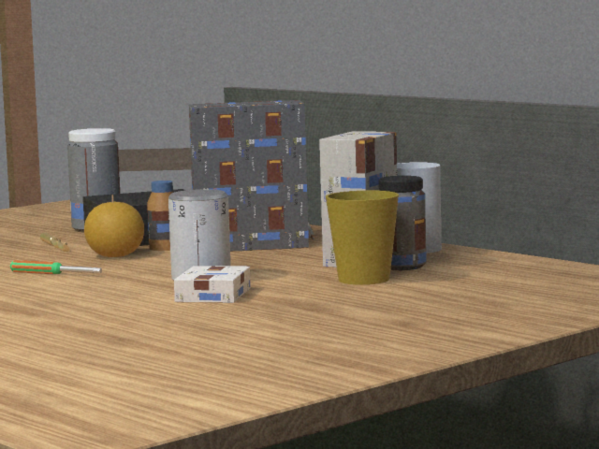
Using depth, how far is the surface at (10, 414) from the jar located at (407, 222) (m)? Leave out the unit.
0.75

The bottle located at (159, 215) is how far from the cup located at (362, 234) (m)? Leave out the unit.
0.40

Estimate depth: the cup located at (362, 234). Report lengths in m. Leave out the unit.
1.99

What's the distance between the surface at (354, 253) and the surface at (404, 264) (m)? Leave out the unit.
0.11

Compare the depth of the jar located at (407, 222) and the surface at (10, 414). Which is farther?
jar located at (407, 222)

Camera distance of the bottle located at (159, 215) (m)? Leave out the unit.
2.29

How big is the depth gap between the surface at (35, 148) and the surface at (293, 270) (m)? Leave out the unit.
2.47

